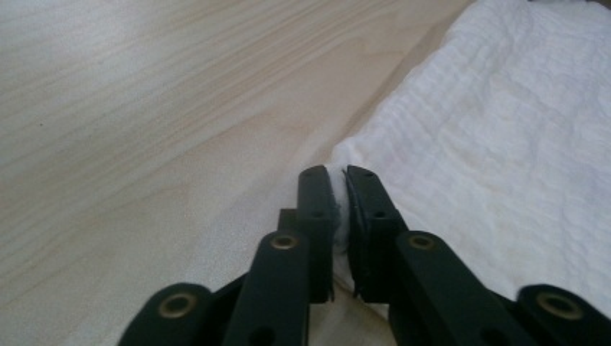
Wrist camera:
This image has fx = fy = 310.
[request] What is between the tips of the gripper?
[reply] The edge of a white cloth
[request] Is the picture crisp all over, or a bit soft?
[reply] It is a bit soft, with the grain and fabric texture slightly blurred.
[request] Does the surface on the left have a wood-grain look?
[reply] Yes, it is pale with wood-like grain lines.
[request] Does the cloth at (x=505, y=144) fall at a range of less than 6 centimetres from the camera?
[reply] no
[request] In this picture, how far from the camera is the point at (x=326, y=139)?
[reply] The point at (x=326, y=139) sits about 13.3 centimetres away.
